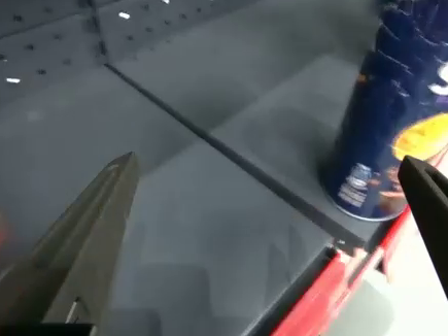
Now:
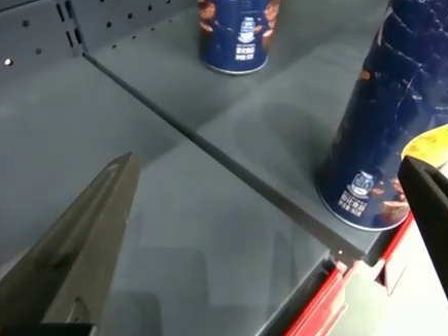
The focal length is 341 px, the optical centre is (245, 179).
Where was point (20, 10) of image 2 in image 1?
[53, 25]
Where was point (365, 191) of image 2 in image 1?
[363, 182]
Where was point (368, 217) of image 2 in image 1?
[368, 208]
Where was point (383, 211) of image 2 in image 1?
[381, 202]
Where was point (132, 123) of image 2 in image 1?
[151, 125]
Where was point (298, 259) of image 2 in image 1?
[303, 245]
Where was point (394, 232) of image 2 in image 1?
[392, 222]
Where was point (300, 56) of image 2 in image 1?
[305, 64]
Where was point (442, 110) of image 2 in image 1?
[426, 106]
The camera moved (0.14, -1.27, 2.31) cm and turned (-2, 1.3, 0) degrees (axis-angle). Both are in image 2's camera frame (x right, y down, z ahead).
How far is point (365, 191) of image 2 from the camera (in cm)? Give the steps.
In image 1: (363, 182)
Lens distortion: small
With the camera's turn undone = (363, 182) rotated by (2, -1.3, 0) degrees = (354, 170)
Parallax in y = 170 - 191 = -21 px
Pixels from centre = 170 - 179 = -9 px
Depth = (focal length * move down - pixels from centre * move ahead) / parallax = (341 * (-1.27) - (-9) * 2.31) / (-21) = (-433.07 - (-20.79)) / (-21) = -412.28 / (-21) = 19.6 cm
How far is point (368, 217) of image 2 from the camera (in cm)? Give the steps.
In image 1: (368, 208)
Lens distortion: small
With the camera's turn undone = (368, 208) rotated by (2, -1.3, 0) degrees = (359, 196)
Parallax in y = 196 - 217 = -21 px
Pixels from centre = 196 - 179 = 17 px
Depth = (focal length * move down - pixels from centre * move ahead) / parallax = (341 * (-1.27) - 17 * 2.31) / (-21) = (-433.07 - 39.27) / (-21) = -472.34 / (-21) = 22.5 cm
